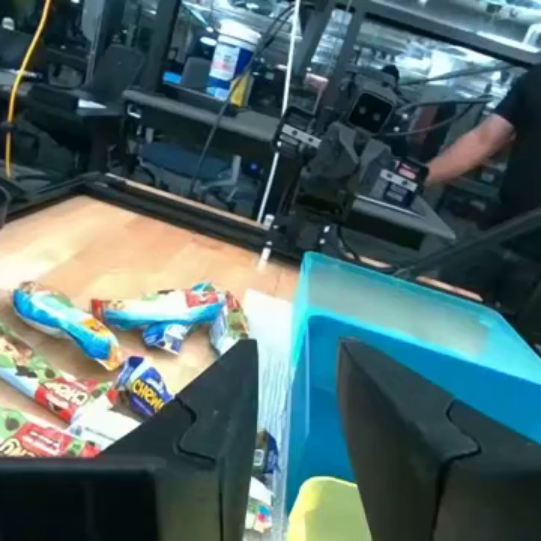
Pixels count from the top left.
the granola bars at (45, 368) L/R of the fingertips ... Left.
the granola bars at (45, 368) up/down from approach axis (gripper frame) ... Down: 0.14 m.
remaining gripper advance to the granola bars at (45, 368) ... 0.22 m.
